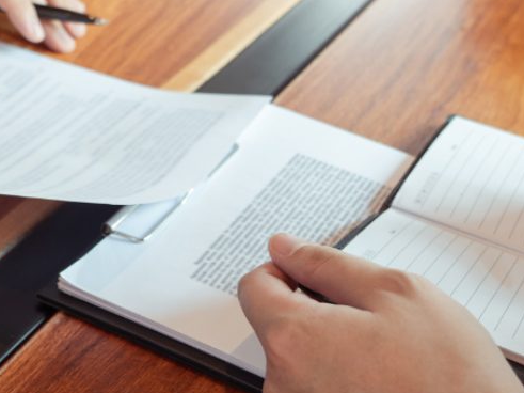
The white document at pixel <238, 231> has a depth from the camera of 793 millimetres.
